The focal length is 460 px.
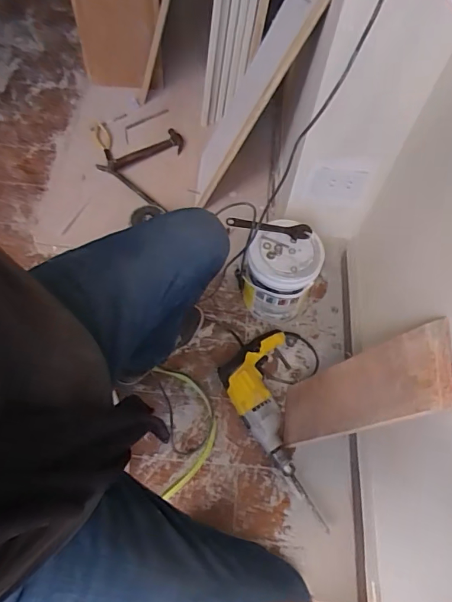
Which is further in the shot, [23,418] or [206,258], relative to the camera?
[206,258]

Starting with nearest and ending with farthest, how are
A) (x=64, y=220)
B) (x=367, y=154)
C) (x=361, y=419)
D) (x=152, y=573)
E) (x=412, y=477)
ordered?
1. (x=152, y=573)
2. (x=412, y=477)
3. (x=361, y=419)
4. (x=367, y=154)
5. (x=64, y=220)

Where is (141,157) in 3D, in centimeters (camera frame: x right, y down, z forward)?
(-25.3, -43.0, 137.1)

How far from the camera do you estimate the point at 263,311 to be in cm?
113.6

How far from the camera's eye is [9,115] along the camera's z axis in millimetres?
1489

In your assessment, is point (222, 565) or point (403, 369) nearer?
point (222, 565)

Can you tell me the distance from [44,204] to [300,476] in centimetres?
99.4

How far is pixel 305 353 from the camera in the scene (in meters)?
1.129

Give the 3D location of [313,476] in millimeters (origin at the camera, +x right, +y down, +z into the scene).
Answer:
(190, 383, 1002)

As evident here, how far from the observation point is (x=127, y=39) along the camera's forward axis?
1.353m

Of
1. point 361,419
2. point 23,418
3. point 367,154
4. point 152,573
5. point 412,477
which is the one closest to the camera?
point 23,418

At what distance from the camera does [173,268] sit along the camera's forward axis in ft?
2.187

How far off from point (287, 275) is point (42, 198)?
77.5 centimetres

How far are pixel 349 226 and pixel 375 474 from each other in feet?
1.990

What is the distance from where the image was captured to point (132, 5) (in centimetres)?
124.3

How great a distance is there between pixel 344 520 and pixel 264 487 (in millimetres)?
174

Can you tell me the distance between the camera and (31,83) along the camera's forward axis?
60.82 inches

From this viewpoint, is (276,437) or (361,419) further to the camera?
(276,437)

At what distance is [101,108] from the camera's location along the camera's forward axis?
1.470 m

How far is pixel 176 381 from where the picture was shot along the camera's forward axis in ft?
3.540

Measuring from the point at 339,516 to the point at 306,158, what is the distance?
2.516 feet

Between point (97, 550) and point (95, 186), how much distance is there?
104.4 cm

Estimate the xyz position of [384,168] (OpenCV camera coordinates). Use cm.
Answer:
(32.8, -27.4, 95.3)
